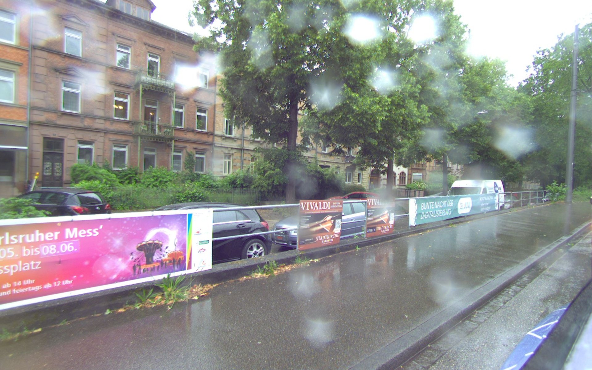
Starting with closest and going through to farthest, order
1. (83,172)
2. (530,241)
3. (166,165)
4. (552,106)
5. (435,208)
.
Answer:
(530,241) → (435,208) → (83,172) → (166,165) → (552,106)

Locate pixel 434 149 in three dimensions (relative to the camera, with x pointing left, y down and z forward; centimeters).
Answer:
(-986, -215, 2112)

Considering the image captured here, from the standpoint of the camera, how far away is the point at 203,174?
23641 millimetres

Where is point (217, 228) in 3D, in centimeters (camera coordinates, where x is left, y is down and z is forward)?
(152, 92, 622)

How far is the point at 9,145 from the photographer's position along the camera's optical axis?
1620 cm

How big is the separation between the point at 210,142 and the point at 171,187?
867 centimetres

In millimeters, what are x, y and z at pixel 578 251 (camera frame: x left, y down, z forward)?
(-6384, 1500, 6828)

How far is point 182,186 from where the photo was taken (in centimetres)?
1920

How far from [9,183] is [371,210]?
74.8 feet

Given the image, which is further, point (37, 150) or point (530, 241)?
point (37, 150)

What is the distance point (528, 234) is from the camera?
8.01 m

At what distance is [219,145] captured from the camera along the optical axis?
2782 centimetres

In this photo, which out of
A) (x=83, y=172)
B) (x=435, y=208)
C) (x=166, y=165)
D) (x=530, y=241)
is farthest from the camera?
(x=166, y=165)

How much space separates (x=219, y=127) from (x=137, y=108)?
695 cm

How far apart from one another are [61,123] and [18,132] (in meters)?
2.48

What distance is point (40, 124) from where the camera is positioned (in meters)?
19.2

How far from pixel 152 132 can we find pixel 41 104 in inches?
256

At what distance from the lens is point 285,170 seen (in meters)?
16.0

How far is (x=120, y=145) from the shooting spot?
22.7m

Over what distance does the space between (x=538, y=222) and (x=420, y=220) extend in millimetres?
5476

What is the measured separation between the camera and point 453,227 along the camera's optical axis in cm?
936

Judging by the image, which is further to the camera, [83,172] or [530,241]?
[83,172]

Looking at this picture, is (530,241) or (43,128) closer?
(530,241)
